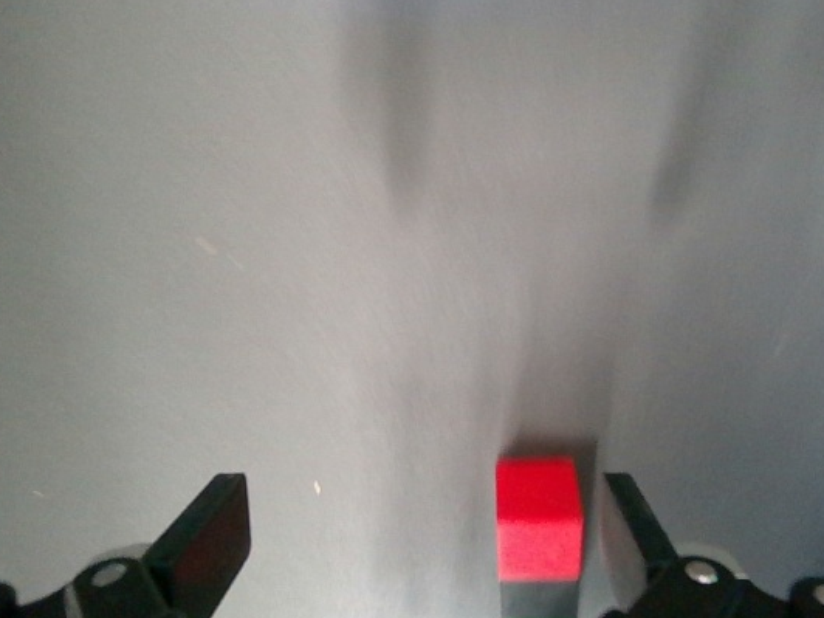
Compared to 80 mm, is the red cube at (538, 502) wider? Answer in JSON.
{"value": false}
